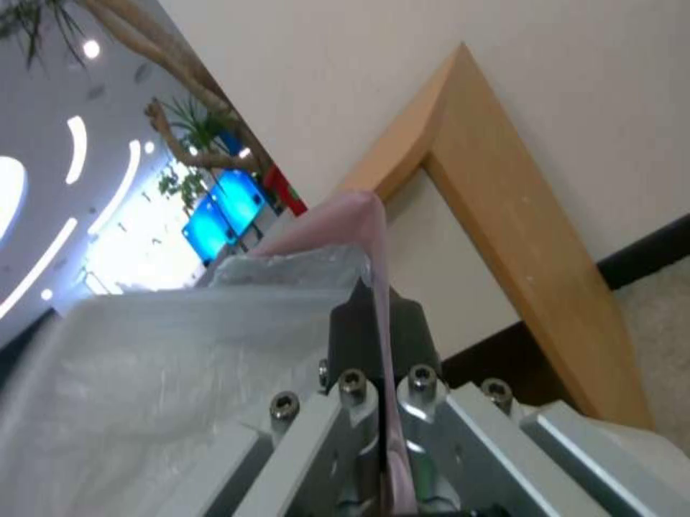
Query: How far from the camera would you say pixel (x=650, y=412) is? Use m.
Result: 0.473 m
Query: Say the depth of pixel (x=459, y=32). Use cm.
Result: 55.0 cm
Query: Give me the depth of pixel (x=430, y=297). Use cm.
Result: 35.5 cm
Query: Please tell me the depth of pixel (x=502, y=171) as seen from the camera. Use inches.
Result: 16.1 in
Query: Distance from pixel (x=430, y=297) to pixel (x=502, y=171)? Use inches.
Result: 6.1 in
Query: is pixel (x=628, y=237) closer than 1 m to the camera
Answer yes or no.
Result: yes
